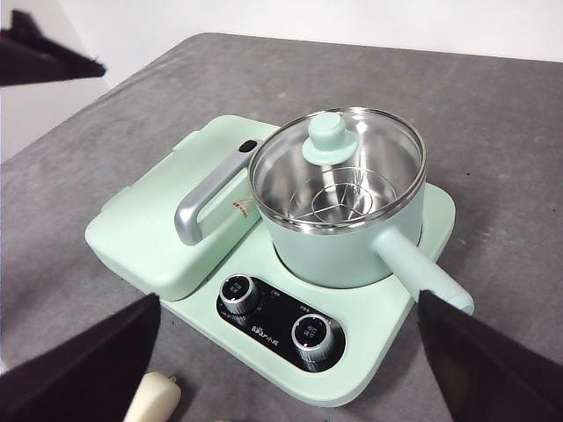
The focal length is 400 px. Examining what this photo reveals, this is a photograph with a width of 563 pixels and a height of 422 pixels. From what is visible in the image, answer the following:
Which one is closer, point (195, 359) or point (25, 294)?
point (195, 359)

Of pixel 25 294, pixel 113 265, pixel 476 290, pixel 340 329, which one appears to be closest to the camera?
pixel 340 329

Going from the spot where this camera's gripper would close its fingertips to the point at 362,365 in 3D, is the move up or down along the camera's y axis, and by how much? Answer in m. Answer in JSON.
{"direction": "down", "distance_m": 0.093}

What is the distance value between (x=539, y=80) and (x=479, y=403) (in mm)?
644

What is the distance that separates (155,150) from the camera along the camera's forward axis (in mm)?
694

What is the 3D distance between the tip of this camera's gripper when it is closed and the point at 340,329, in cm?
22.8

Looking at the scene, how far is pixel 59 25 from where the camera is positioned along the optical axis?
4.129 ft

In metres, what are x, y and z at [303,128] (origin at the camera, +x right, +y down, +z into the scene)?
(0.014, -0.080, 0.389)

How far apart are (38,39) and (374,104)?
486mm

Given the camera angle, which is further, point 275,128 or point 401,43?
point 401,43

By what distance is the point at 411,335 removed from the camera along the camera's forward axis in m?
0.376

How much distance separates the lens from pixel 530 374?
0.075m

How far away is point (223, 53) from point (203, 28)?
149 mm

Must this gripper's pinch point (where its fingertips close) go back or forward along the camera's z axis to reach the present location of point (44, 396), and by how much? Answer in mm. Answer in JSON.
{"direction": "back", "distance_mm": 51}

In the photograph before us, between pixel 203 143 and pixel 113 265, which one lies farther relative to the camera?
pixel 203 143

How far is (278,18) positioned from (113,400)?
900 millimetres

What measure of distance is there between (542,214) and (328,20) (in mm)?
570

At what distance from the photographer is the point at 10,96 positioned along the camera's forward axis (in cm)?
119.7

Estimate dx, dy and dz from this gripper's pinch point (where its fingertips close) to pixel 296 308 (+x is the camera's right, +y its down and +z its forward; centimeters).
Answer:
(0.6, 5.9, 23.2)

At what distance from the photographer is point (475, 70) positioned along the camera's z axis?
0.643 metres

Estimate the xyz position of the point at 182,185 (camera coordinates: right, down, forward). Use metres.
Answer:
(-0.124, -0.029, 0.465)

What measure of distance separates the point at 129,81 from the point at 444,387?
971 millimetres

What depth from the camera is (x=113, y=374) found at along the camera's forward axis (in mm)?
95

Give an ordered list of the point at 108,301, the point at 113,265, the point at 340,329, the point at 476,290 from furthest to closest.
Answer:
the point at 108,301 > the point at 113,265 > the point at 476,290 > the point at 340,329

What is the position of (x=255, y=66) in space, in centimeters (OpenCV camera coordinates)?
(-6.9, -30.1, 83.2)

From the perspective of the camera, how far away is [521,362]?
0.080 m

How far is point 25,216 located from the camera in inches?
25.36
